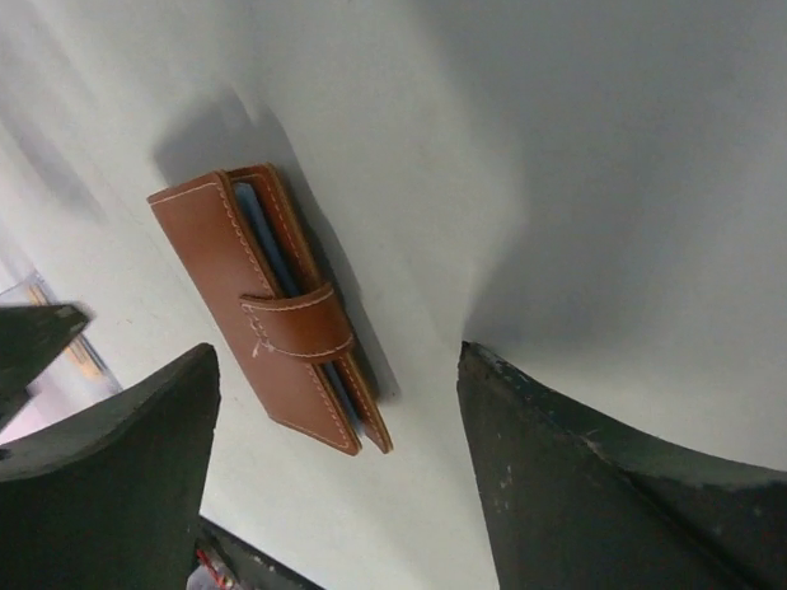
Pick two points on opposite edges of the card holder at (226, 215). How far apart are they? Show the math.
True span ≈ 10.2 cm
Opposite edges: (205, 174), (346, 453)
Span in the image = √((346 − 205)² + (453 − 174)²) = 313 px
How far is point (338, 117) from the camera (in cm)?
13.4
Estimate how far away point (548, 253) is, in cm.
11.5
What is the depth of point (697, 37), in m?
0.078
